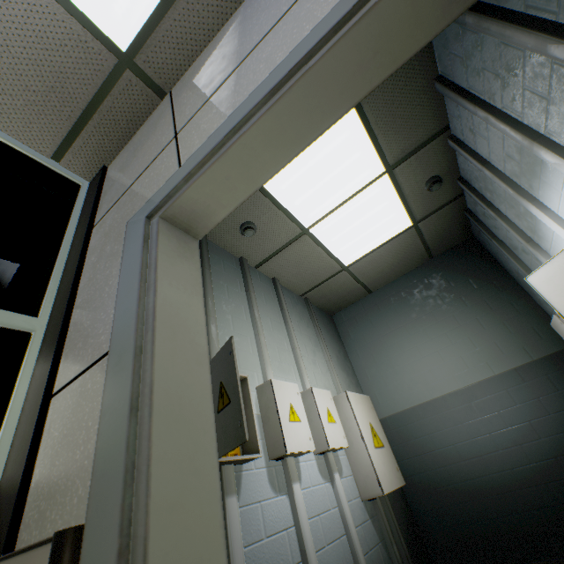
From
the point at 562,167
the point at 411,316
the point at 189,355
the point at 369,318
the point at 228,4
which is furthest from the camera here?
the point at 369,318

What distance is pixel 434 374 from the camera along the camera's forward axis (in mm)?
3596

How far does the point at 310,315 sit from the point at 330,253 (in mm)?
959

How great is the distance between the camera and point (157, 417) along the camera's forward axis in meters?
0.68

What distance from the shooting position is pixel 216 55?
4.99 feet

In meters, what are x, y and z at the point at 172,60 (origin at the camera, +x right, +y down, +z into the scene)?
(-0.67, -1.34, 1.71)

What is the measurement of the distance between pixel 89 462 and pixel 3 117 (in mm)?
2135

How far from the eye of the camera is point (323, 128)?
39.4 inches

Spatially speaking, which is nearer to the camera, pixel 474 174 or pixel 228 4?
pixel 228 4

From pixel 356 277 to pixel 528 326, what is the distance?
6.64 ft

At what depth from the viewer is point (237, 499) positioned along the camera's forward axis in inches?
59.9

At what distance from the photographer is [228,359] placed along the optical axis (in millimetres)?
1473

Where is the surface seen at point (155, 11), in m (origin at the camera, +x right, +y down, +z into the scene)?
(-0.69, -1.48, 1.54)

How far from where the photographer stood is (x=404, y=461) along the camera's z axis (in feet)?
11.3

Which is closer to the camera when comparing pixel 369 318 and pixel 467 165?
pixel 467 165

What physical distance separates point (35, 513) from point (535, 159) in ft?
9.35

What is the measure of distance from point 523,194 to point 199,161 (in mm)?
2289

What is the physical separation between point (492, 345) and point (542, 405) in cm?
71

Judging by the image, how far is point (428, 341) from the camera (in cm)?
378

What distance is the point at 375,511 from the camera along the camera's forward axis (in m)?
2.62

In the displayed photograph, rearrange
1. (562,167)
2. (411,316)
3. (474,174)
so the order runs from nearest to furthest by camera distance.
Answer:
(562,167)
(474,174)
(411,316)

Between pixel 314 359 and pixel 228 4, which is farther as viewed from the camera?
pixel 314 359

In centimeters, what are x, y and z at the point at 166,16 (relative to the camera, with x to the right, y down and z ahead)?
(-64, -147, 156)
